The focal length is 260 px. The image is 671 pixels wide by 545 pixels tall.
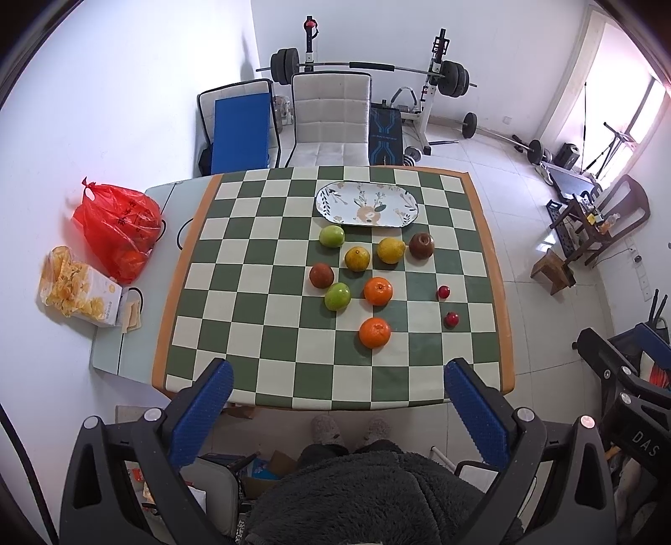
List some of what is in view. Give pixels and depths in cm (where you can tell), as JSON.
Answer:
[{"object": "red plastic bag", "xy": [118, 229]}, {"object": "flowered oval plate", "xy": [367, 204], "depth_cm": 69.0}, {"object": "green-and-white checkered table", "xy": [235, 302], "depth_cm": 57.9}, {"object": "snack box", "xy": [78, 287]}, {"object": "barbell rack", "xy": [436, 80], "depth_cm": 144.9}]

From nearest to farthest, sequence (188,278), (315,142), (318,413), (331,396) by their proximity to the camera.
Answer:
(331,396) < (188,278) < (318,413) < (315,142)

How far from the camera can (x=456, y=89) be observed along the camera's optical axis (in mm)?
1397

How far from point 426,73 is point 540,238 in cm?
157.6

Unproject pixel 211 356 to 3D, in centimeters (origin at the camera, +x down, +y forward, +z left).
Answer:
(16.5, 52.2, 28.7)

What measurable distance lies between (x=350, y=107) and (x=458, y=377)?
1379 mm

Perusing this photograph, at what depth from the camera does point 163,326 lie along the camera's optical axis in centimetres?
54.7

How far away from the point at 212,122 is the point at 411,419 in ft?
5.98

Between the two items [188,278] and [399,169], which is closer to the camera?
[188,278]

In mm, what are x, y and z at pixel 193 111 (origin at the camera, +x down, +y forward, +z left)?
(-894, 956, 749)

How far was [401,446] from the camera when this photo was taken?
3.213ft

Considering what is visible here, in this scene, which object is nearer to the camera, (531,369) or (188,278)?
(188,278)

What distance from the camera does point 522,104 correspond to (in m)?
1.65

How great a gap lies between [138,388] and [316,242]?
742mm

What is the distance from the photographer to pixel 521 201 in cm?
170.8

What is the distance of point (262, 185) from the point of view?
73.8 centimetres

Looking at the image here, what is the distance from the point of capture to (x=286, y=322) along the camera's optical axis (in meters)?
0.56

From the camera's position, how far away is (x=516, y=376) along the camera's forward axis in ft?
3.69
